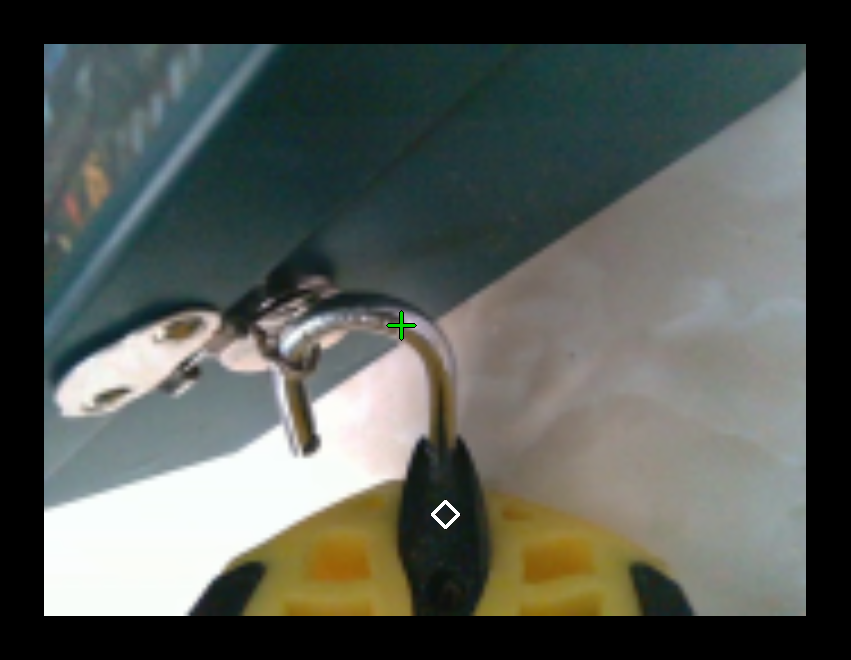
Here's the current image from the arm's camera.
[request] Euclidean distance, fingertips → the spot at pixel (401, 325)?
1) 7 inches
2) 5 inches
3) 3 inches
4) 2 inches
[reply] 4
